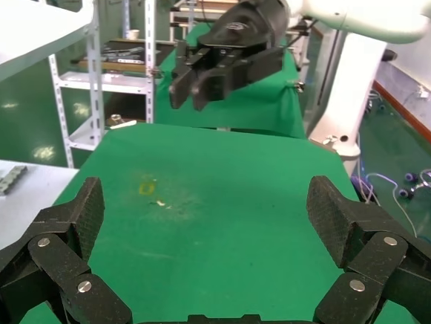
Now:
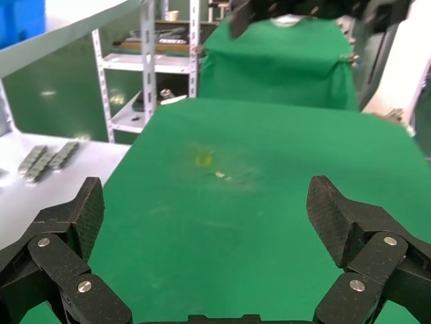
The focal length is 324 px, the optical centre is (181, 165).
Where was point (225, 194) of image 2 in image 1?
[164, 223]
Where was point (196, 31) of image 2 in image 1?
[152, 54]
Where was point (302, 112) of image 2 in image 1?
[246, 138]
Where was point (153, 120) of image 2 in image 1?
[101, 146]
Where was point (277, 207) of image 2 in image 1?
[213, 236]
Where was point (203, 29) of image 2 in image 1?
[162, 49]
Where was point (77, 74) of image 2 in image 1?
[37, 88]
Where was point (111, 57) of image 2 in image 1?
[68, 76]
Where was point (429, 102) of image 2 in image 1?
[376, 120]
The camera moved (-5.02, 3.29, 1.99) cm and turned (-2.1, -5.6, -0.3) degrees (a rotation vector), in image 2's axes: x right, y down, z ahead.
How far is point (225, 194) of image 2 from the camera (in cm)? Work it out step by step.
In image 1: (164, 223)
Lens distortion: small
Without the rotation = (164, 223) rotated by (2.1, 5.6, 0.3) degrees = (195, 211)
Disparity in x = 195 - 225 = -30 px
Pixels from centre = 195 - 181 = 14 px
Depth = (focal length × move right - pixels from centre × move ahead) / disparity = (324 × (-5.02) - 14 × 1.99) / (-30) = (-1626.48 - 27.86) / (-30) = -1654.34 / (-30) = 55.1 cm
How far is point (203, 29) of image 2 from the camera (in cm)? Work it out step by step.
In image 1: (162, 49)
Lens distortion: small
Without the rotation = (162, 49) rotated by (2.1, 5.6, 0.3) degrees = (194, 36)
Disparity in x = 194 - 203 = -9 px, too small to triangulate
Depth by eye ≈ 171.0 cm
